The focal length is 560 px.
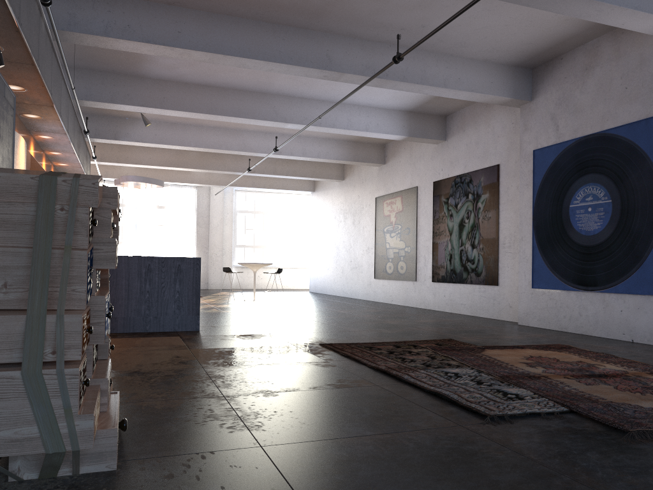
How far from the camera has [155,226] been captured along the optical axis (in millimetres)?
20321

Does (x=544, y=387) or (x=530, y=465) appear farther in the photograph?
(x=544, y=387)

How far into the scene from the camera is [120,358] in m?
5.13

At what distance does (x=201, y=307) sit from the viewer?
1163 cm

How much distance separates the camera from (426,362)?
5025 mm

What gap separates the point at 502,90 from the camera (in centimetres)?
853

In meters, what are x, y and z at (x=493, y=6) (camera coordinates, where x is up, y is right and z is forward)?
(2.97, 1.69, 6.68)

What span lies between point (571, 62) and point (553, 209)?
208 cm

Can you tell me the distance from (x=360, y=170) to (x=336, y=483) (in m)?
13.9

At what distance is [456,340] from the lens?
6.69 metres

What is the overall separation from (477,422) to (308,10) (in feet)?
18.1

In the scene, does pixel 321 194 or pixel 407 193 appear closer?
pixel 407 193

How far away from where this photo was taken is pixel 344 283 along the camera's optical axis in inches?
657

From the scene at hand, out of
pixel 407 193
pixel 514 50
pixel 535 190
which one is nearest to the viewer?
pixel 514 50

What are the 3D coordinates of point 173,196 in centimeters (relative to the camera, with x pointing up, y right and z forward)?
(219, -640, 2044)

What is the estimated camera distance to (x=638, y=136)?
688 centimetres

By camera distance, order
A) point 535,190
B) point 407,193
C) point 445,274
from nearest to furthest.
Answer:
point 535,190 < point 445,274 < point 407,193

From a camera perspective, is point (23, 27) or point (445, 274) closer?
point (23, 27)

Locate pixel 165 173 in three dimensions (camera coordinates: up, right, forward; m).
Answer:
(2.62, -5.81, 17.73)

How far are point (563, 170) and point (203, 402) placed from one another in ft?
20.9

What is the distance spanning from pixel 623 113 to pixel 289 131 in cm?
770

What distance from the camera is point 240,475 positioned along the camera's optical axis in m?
2.29

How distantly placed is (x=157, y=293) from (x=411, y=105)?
240 inches
